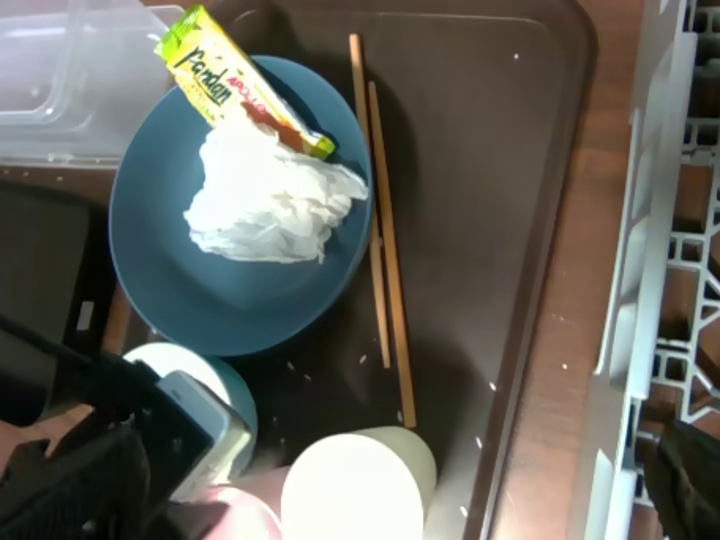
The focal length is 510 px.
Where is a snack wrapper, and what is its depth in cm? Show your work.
Pixel: (231, 87)
Edge pixels: (215, 125), (264, 78)
Apparent size = √((264 − 215)² + (125 − 78)²) = 68 px
Actual size ≈ 4.8 cm
Distance = focal length × actual size / apparent size = 510 × 4.8 / 68 = 36.0 cm
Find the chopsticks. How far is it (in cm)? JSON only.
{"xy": [390, 251], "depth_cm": 34.7}
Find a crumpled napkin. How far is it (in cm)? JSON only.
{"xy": [269, 199], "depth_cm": 35.5}
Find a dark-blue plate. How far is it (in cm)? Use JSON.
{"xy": [190, 270], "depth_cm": 38.7}
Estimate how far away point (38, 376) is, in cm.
43.1
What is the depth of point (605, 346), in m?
0.285
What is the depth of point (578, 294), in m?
0.311
